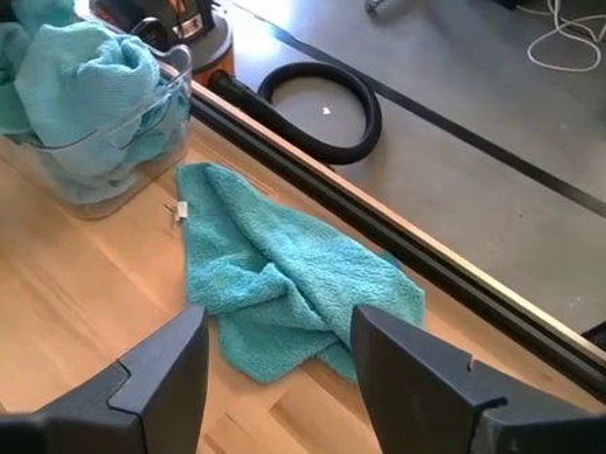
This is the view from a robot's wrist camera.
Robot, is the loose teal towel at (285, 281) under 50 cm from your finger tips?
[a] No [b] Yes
b

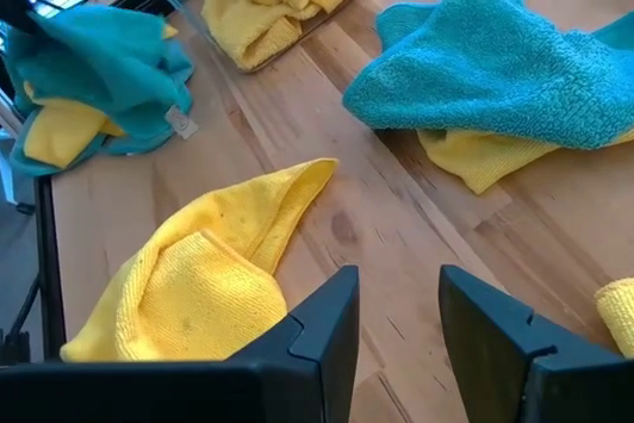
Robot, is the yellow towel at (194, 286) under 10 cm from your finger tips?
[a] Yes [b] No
b

